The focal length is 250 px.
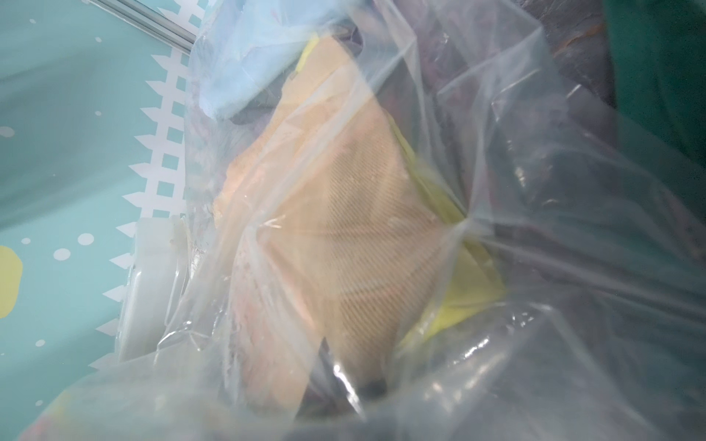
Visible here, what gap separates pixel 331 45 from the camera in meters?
0.14

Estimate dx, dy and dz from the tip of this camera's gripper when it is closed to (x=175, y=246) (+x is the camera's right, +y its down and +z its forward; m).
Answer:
(-0.265, -0.004, 0.285)

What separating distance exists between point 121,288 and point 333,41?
2.017 ft

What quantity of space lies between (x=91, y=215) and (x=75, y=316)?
17.3 cm

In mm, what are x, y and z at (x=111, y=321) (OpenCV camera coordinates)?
(-461, 198, 482)

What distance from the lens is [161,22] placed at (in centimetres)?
54.4

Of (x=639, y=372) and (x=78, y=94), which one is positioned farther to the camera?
(x=78, y=94)

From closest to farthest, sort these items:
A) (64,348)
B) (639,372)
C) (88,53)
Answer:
(639,372) < (64,348) < (88,53)

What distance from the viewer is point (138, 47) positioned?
532mm

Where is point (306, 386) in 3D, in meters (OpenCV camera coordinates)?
(-0.017, 0.066, 0.101)

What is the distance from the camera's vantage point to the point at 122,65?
1.676 feet

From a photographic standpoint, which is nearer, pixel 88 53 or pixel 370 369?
pixel 370 369

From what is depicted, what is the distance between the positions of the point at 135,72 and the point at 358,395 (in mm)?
710

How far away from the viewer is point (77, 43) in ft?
1.52

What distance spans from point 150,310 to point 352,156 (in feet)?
1.36

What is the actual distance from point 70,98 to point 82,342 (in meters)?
0.42

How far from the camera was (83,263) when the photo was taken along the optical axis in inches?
18.03

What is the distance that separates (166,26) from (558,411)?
0.81 metres

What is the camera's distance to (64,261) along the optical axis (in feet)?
1.45

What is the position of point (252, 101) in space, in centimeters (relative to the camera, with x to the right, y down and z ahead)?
(-7.9, -8.6, 20.3)

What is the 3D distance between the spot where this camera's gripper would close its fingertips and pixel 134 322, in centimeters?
41.8

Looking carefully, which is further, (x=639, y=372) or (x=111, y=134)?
(x=111, y=134)

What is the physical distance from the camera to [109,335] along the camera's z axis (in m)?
0.48

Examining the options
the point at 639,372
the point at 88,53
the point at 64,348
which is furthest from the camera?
the point at 88,53

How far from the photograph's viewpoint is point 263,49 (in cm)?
17.9

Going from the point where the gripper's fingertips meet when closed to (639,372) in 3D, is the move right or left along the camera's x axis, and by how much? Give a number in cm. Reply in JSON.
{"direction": "right", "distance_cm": 9.7}

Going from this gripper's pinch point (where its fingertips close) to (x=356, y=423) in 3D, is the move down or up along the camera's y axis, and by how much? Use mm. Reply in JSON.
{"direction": "down", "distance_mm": 51}
